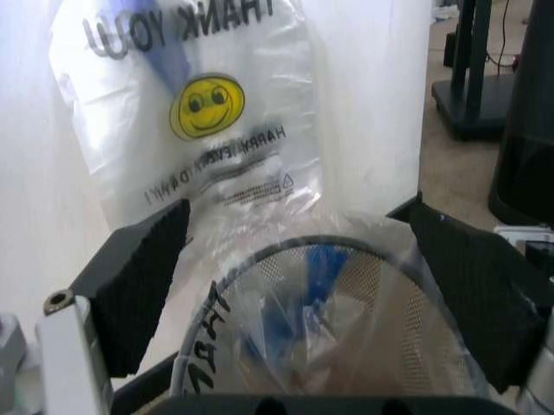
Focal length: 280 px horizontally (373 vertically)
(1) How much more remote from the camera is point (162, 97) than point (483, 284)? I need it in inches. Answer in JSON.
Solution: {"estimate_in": 10.2}
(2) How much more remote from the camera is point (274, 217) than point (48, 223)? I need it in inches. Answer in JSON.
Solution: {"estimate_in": 4.4}
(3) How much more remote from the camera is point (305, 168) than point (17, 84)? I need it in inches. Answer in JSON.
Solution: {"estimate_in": 6.1}
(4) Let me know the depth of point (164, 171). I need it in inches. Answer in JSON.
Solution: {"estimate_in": 14.0}
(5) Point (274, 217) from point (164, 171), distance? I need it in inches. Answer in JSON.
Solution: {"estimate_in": 7.4}
